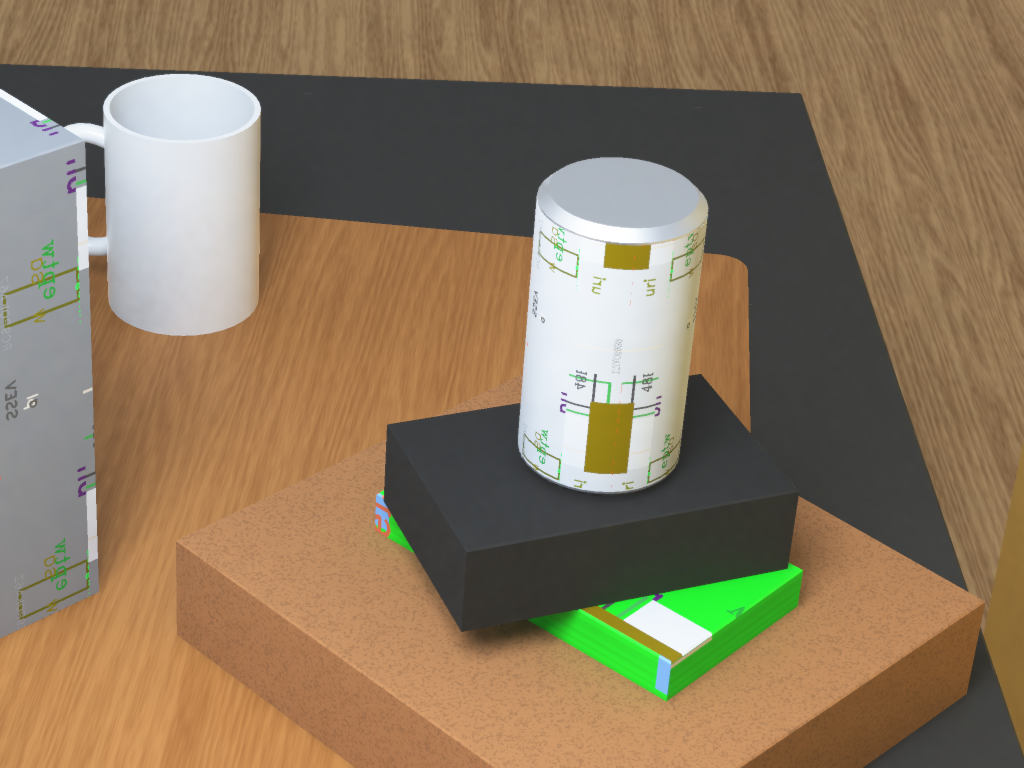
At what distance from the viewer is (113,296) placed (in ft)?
4.28

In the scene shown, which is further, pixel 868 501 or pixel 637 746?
pixel 868 501

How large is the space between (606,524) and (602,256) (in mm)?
113

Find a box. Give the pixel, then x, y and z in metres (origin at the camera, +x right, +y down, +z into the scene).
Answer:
(575, 541), at (0.025, 0.062, 0.979)

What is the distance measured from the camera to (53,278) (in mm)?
1007

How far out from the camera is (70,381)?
3.405 ft

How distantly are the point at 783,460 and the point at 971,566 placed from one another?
3.419 ft

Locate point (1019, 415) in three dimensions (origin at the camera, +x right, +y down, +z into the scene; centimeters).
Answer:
(49.8, 3.1, 245.0)

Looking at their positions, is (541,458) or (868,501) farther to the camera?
(868,501)

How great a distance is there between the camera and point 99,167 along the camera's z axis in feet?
4.75

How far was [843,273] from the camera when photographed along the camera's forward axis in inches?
55.00

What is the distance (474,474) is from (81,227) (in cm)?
18.7

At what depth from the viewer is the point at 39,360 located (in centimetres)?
102.0

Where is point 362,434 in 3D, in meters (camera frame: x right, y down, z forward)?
(-0.074, 0.025, 1.227)

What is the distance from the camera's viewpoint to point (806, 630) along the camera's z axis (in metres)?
1.03

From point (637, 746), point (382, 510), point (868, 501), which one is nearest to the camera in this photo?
point (637, 746)

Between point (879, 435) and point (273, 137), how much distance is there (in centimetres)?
44.0

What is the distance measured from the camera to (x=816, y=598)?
105.0 centimetres
